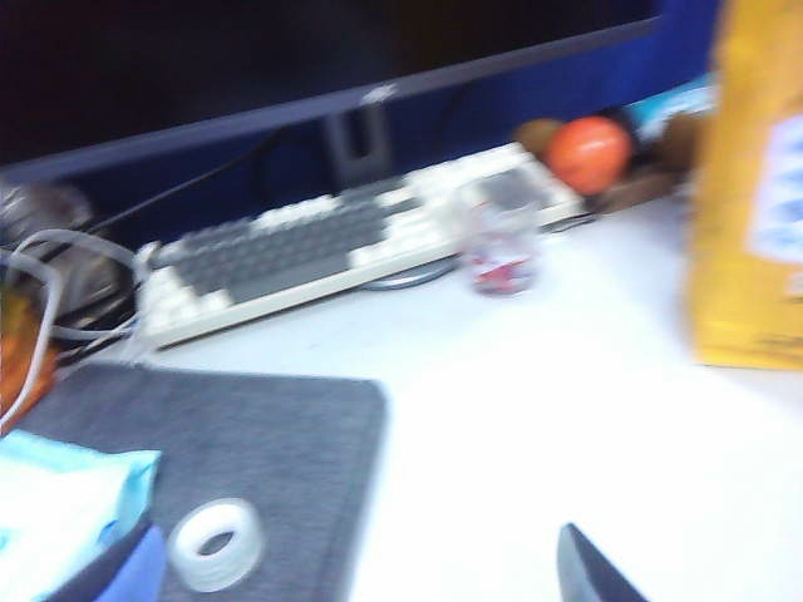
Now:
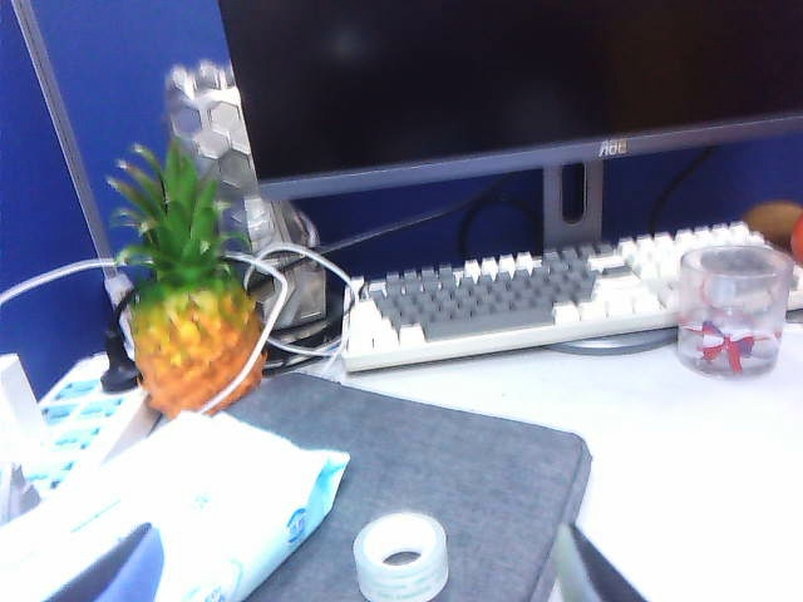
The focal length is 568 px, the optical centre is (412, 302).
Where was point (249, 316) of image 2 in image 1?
[22, 317]
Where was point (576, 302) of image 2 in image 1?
[370, 243]
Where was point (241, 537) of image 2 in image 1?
[52, 569]
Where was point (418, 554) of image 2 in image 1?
[232, 534]
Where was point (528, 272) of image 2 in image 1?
[322, 217]
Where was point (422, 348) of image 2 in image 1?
[226, 312]
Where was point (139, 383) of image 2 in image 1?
out of view
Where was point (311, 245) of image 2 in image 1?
[81, 222]
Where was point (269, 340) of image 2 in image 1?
[54, 333]
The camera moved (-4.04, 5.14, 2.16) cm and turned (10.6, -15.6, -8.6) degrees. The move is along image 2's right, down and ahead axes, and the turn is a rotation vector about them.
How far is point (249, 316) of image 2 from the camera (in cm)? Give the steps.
Match in image 1: (22, 317)
Lens distortion: small
Corrected for the turn = (22, 317) rotated by (-10.6, 15.6, 8.6) degrees = (209, 374)
Disparity in y = 374 - 316 = 58 px
Pixels from centre = 374 - 302 = 72 px
Depth = (focal length * move down - pixels from centre * move ahead) / disparity = (568 * 5.14 - 72 * 2.16) / 58 = (2919.52 - 155.52) / 58 = 2764 / 58 = 47.7 cm
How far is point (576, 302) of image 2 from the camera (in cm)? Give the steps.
Match in image 1: (370, 243)
Lens distortion: small
Corrected for the turn = (370, 243) rotated by (-10.6, 15.6, 8.6) degrees = (528, 355)
Disparity in y = 355 - 302 = 53 px
Pixels from centre = 355 - 302 = 53 px
Depth = (focal length * move down - pixels from centre * move ahead) / disparity = (568 * 5.14 - 53 * 2.16) / 53 = (2919.52 - 114.48) / 53 = 2805.04 / 53 = 52.9 cm
